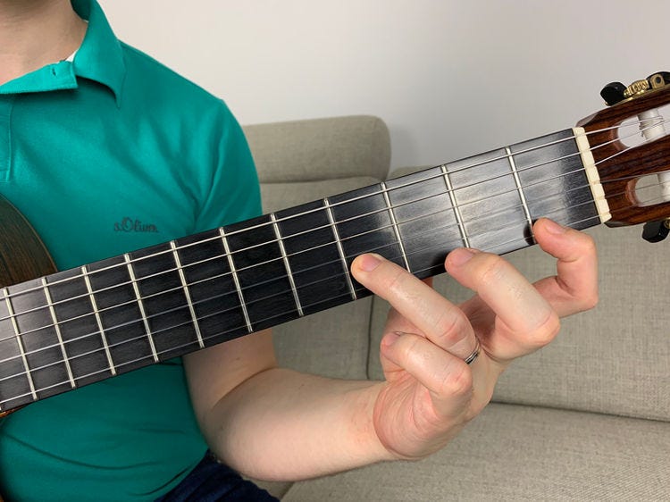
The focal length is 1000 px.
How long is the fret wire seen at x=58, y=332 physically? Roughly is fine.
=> From one end to the other, the fret wire seen at x=58, y=332 is roughly 6 centimeters.
